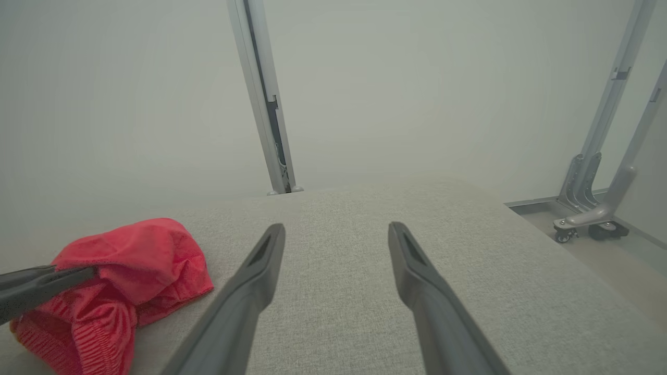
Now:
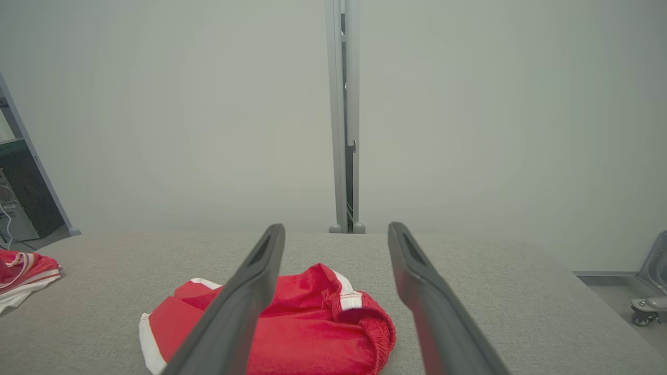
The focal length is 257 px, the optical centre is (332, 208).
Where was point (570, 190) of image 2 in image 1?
[492, 125]
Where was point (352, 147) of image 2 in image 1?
[273, 103]
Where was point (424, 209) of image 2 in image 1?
[360, 161]
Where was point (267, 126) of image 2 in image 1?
[169, 86]
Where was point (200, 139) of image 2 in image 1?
[91, 110]
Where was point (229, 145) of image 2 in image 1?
[127, 114]
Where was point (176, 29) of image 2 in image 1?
out of view
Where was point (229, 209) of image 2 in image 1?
[146, 190]
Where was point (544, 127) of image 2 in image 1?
[463, 62]
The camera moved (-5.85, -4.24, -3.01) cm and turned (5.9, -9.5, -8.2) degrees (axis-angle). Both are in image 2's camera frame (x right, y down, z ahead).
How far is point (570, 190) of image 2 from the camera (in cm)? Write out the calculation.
In image 1: (492, 125)
Lens distortion: too large to triangulate
Depth ≈ 69.9 cm
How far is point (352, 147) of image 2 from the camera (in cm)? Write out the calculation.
In image 1: (273, 103)
Lens distortion: small
With the camera's turn undone = (273, 103) rotated by (-5.9, 9.5, 8.2) degrees = (331, 130)
Shift in x = 331 − 352 = -21 px
Pixels from centre = 331 − 332 = -1 px
Depth = (focal length × move right − pixels from centre × move ahead) / shift = (257 × (-5.85) − (-1) × (-3.01)) / (-21) = (-1503.45 − 3.01) / (-21) = -1506.46 / (-21) = 71.7 cm
